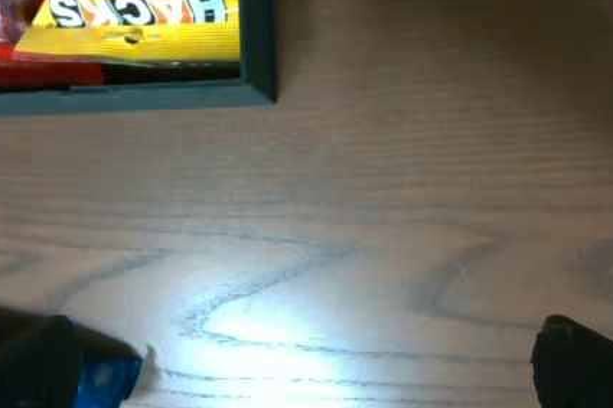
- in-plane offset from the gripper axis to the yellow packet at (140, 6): left 7.9 cm, up 5.5 cm
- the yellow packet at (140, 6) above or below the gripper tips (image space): above
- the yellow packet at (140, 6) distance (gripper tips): 19.0 cm
